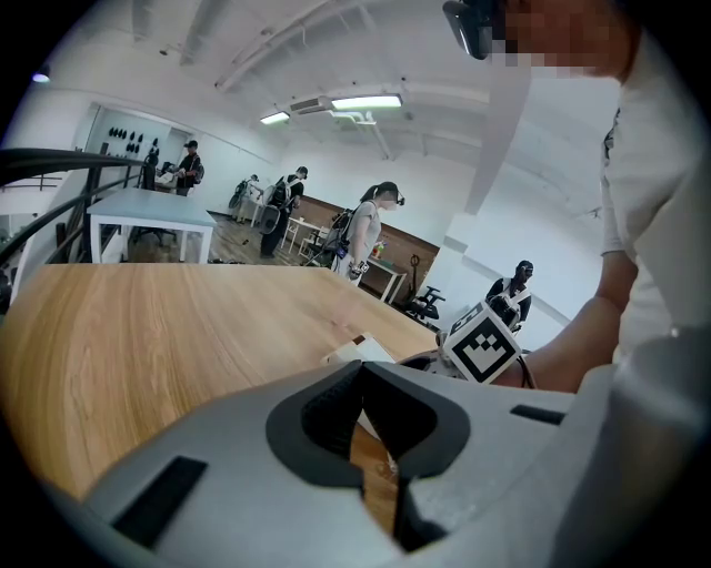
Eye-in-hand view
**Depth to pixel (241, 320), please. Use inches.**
Roughly 13 inches.

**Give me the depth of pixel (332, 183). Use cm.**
Approximately 379 centimetres.

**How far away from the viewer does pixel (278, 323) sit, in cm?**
Maybe 38 centimetres.

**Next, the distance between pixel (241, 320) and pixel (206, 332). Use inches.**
That's roughly 3 inches.

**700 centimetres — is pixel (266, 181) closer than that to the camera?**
Yes.

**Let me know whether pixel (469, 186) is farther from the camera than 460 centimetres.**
No.

